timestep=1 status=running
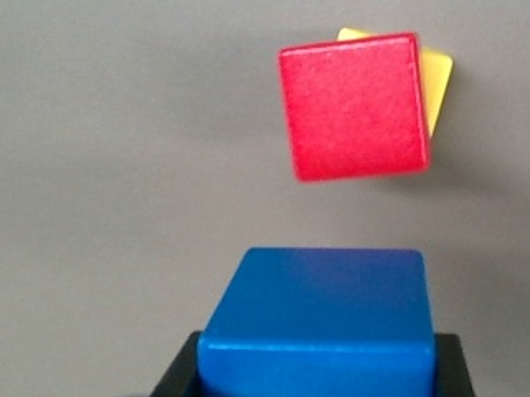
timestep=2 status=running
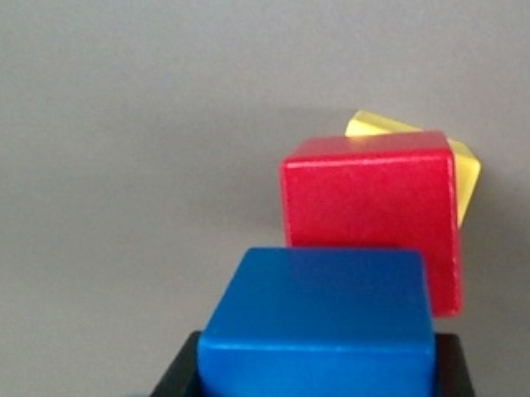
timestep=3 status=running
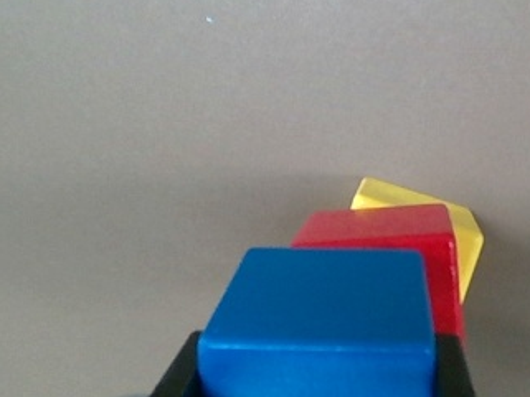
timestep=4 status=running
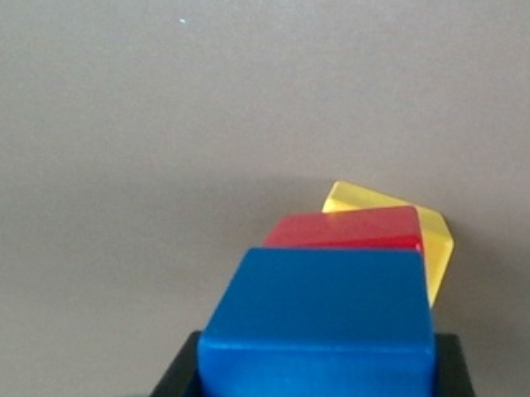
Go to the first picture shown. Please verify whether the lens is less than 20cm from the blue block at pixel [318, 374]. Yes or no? Yes.
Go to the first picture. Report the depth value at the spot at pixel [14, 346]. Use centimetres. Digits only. 40.9
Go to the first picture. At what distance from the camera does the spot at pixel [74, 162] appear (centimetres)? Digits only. 36.7
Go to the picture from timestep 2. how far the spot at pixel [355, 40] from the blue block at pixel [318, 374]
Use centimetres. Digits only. 16.5
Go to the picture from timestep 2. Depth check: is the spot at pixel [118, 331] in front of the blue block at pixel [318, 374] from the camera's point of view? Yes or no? No.
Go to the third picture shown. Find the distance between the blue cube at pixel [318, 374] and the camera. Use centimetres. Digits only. 13.8
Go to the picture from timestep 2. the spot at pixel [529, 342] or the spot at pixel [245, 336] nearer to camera spot at pixel [245, 336]
